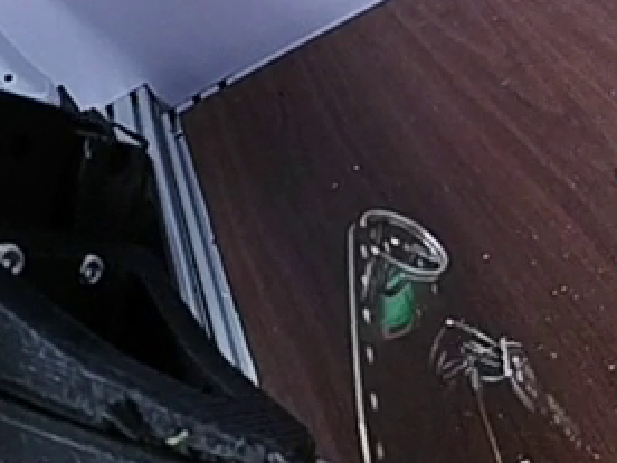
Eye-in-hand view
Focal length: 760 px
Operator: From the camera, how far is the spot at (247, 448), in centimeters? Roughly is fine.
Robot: 11 centimeters.
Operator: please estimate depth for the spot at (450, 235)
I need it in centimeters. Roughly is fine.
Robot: 50 centimeters.
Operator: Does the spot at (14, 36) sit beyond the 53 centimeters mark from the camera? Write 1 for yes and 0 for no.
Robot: 1
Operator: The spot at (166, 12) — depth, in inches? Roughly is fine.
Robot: 29 inches.
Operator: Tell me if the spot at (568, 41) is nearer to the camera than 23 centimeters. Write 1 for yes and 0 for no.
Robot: 0
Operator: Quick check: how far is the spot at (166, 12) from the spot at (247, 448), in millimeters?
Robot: 691 millimeters.
